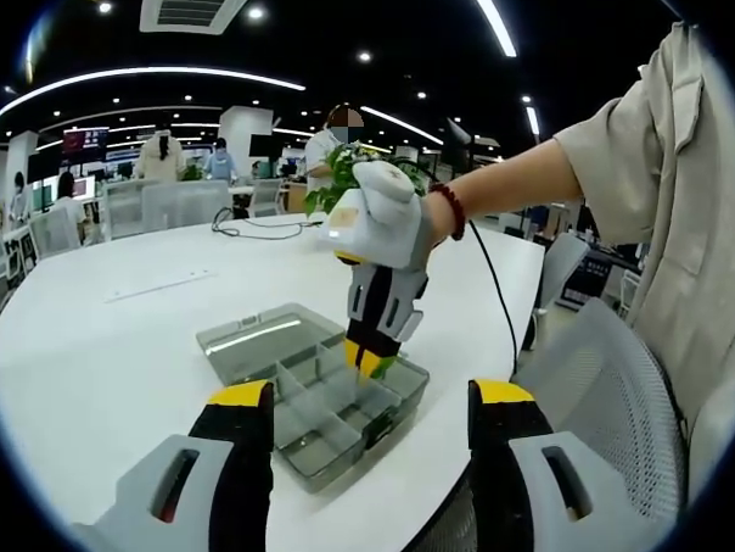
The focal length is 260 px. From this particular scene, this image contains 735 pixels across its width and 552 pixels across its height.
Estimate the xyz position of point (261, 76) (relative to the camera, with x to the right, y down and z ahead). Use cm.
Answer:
(-177.0, -328.3, 300.9)

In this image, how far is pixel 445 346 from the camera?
368 millimetres

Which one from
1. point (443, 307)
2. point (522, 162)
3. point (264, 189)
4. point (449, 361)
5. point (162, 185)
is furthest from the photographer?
point (264, 189)

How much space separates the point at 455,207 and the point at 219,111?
21.428ft

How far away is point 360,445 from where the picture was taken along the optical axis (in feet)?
0.557

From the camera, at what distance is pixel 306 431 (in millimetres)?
208

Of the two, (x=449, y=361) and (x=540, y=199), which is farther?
(x=449, y=361)

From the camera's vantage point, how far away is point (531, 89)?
2.610 metres

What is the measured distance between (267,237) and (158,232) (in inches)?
20.17

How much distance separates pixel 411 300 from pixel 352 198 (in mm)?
96

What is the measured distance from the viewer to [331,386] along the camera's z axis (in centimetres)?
27.1

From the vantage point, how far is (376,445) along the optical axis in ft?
0.670

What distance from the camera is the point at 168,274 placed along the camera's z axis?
464mm

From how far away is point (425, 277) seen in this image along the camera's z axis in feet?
0.685

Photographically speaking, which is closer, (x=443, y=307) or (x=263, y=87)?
(x=443, y=307)

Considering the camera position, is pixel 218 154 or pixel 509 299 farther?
pixel 218 154

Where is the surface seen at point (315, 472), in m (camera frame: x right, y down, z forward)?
(-0.035, 0.133, 0.134)

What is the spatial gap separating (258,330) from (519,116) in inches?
215.15

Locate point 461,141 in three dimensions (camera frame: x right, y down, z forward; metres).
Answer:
(0.850, -1.201, 1.974)

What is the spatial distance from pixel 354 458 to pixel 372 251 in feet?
0.556

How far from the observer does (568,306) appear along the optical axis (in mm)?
2390

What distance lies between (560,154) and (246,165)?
5283 mm

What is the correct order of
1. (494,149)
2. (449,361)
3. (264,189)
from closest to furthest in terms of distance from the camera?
(449,361) < (264,189) < (494,149)
